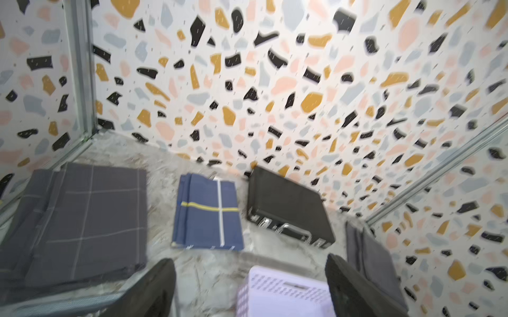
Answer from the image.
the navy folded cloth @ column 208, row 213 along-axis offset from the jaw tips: 29.7 cm
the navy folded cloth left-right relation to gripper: Left
